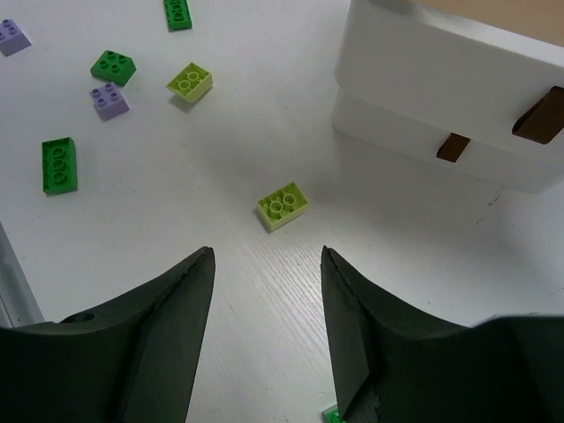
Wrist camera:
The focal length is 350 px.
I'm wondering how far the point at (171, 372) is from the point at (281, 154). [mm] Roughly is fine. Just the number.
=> 341
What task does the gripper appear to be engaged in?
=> The gripper appears to be approaching scattered toy bricks in order to pick one up.
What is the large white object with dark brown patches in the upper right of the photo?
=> It appears to be a white box or bin, with rectangular openings in its side.
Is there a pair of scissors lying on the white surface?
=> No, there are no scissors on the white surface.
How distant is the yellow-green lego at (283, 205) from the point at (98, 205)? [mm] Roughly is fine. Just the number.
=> 203
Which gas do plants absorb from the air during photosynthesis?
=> Plants absorb carbon dioxide from the air during photosynthesis.
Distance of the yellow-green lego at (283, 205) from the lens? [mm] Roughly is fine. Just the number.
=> 373
